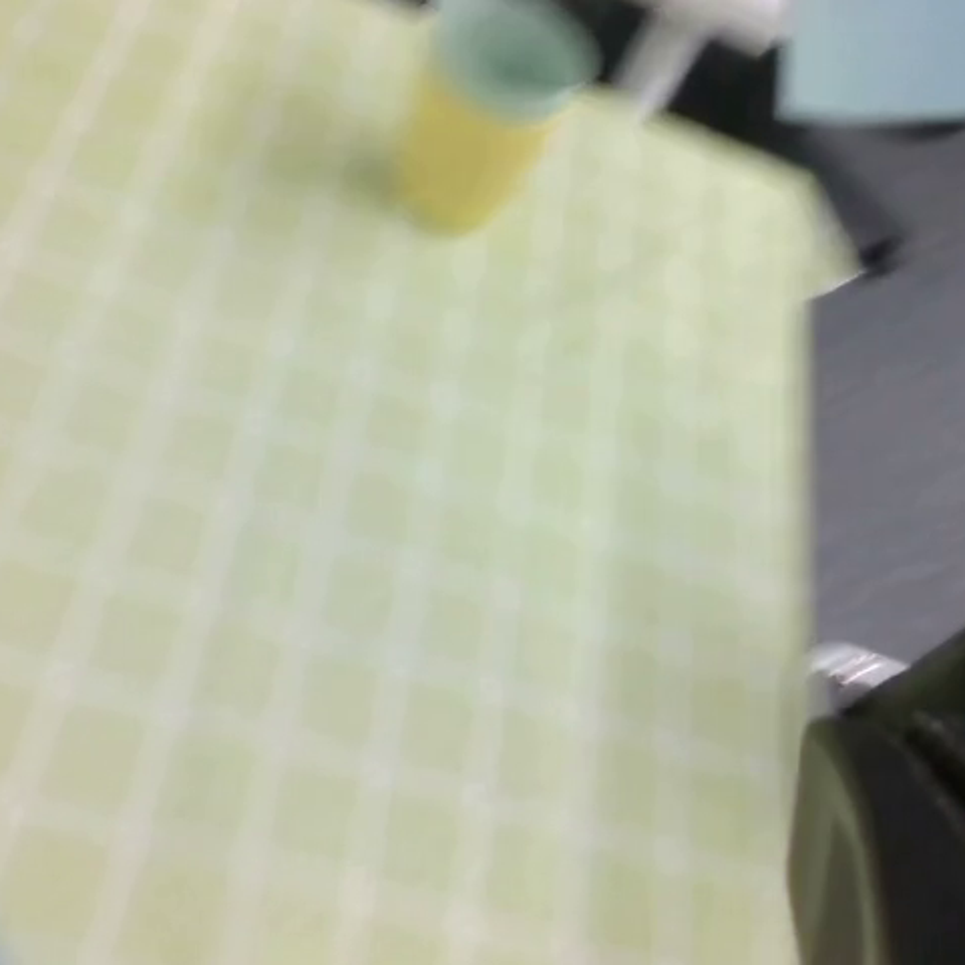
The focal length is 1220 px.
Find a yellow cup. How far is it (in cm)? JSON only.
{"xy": [501, 75], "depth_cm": 64.9}
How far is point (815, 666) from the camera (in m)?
0.568
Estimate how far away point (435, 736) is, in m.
0.486
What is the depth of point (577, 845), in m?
0.477
